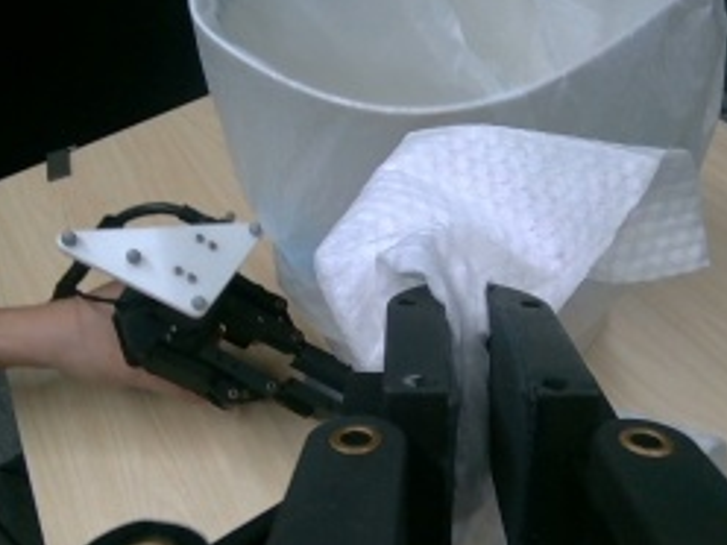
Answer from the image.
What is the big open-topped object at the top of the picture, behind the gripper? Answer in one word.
Bin
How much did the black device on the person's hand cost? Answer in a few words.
Can't tell from the photo.
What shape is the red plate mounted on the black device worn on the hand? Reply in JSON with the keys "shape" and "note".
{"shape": "triangle", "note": "The plate is white, not red."}
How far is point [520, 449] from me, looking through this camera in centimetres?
Roughly 7.9cm
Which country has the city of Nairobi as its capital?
Nairobi is the capital of Kenya.
